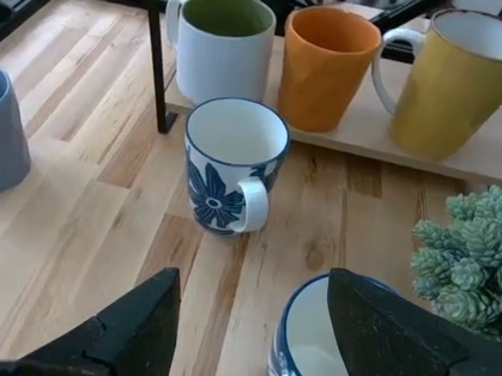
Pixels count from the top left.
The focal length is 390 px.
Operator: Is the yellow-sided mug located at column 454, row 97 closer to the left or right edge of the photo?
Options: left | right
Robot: right
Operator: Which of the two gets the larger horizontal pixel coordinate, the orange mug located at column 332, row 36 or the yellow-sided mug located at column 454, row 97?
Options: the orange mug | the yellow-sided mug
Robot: the yellow-sided mug
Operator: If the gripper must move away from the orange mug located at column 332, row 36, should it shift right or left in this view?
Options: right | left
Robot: left
